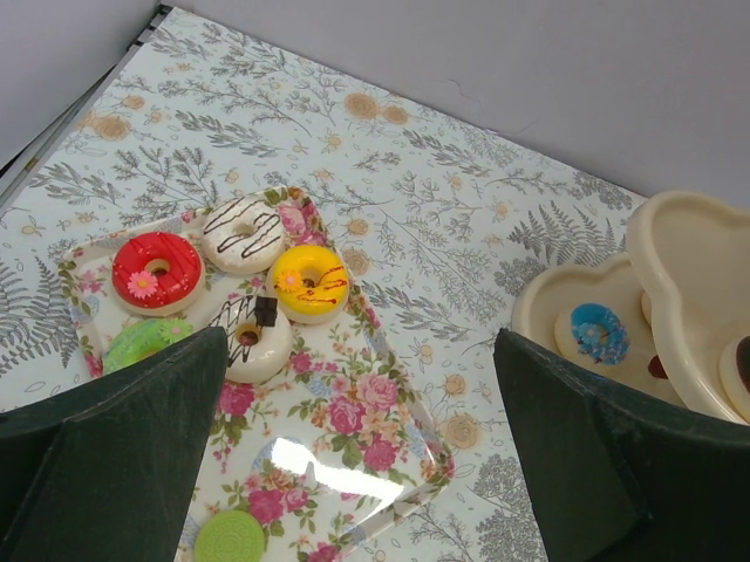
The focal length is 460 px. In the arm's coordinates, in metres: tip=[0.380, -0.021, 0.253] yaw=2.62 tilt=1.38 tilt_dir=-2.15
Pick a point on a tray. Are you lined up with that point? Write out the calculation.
Tray: at (329, 450)
Where the gripper would land if it went straight down: (284, 450)
Gap right in the image ~ 0.035 m
Gap up in the image ~ 0.002 m
Image right, in the arm's axes = (cos(yaw), sin(yaw)) = (cos(2.62), sin(2.62)) = (-0.867, 0.498)
Image up, in the arm's axes = (-sin(yaw), cos(yaw)) = (-0.498, -0.867)
Move = gap right * image right + gap up * image up = 0.035 * (-0.867, 0.498) + 0.002 * (-0.498, -0.867) = (-0.031, 0.016) m
Target = tip + move = (0.380, -0.021) + (-0.031, 0.016) = (0.349, -0.005) m
Length of the move = sqrt((-0.031)**2 + 0.016**2) = 0.035 m
Lined up (within 0.02 m)? 0.035 >= 0.02, so no
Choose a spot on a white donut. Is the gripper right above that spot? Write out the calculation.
White donut: at (243, 233)
Where the gripper would land if it went straight down: (284, 450)
Gap right in the image ~ -0.052 m
Gap up in the image ~ 0.166 m
Image right, in the arm's axes = (cos(yaw), sin(yaw)) = (cos(2.62), sin(2.62)) = (-0.867, 0.498)
Image up, in the arm's axes = (-sin(yaw), cos(yaw)) = (-0.498, -0.867)
Move = gap right * image right + gap up * image up = -0.052 * (-0.867, 0.498) + 0.166 * (-0.498, -0.867) = (-0.038, -0.170) m
Target = tip + move = (0.380, -0.021) + (-0.038, -0.170) = (0.342, -0.191) m
Length of the move = sqrt((-0.038)**2 + (-0.170)**2) = 0.174 m
Lined up (within 0.02 m)? 0.174 >= 0.02, so no
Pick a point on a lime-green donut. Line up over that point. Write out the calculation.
Lime-green donut: at (144, 338)
Where the gripper would land if it went straight down: (284, 450)
Gap right in the image ~ -0.107 m
Gap up in the image ~ 0.065 m
Image right, in the arm's axes = (cos(yaw), sin(yaw)) = (cos(2.62), sin(2.62)) = (-0.867, 0.498)
Image up, in the arm's axes = (-sin(yaw), cos(yaw)) = (-0.498, -0.867)
Move = gap right * image right + gap up * image up = -0.107 * (-0.867, 0.498) + 0.065 * (-0.498, -0.867) = (0.060, -0.110) m
Target = tip + move = (0.380, -0.021) + (0.060, -0.110) = (0.440, -0.131) m
Length of the move = sqrt(0.060**2 + (-0.110)**2) = 0.125 m
Lined up already (within 0.02 m)? 0.125 >= 0.02, so no
